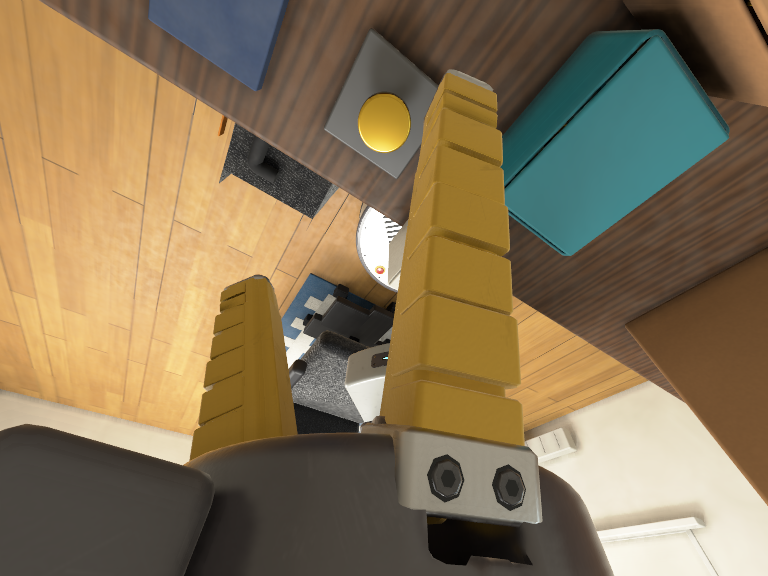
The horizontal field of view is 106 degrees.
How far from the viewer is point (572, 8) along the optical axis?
36.2 cm

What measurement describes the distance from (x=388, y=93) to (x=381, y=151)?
67 mm

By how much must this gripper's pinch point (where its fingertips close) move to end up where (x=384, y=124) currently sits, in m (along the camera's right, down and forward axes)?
(0.000, -0.201, 0.233)

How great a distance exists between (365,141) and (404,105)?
0.065 metres

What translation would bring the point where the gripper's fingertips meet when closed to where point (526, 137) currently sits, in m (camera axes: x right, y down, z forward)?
(0.193, -0.193, 0.251)

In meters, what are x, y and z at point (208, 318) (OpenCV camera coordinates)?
(-1.143, 0.199, 1.876)

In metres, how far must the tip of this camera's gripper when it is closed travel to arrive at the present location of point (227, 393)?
0.084

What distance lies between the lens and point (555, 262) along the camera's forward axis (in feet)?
2.015

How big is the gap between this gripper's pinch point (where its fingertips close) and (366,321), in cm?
151.7

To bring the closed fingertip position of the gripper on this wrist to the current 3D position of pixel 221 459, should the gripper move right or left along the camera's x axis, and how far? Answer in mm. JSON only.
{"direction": "left", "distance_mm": 24}

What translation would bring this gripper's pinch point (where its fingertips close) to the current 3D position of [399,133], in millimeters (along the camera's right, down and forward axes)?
(20, -193, 239)

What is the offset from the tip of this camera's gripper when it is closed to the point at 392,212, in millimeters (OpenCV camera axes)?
(16, -133, 410)

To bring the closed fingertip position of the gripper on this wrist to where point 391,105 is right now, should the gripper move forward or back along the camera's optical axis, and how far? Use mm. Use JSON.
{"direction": "forward", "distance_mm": 219}

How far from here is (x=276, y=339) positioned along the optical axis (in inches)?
4.44

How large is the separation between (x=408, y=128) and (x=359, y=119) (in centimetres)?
6.4

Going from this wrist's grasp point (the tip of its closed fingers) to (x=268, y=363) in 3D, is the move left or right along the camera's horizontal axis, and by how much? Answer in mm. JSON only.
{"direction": "left", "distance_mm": 41}

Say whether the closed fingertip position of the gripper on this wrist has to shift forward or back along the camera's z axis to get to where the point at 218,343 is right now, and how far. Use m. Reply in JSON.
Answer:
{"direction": "back", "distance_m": 0.031}

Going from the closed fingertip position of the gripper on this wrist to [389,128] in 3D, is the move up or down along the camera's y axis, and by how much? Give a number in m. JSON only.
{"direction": "up", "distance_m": 0.197}

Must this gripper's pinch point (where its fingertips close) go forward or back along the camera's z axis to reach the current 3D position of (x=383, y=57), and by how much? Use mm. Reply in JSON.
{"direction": "forward", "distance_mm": 242}

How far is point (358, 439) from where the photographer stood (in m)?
0.039
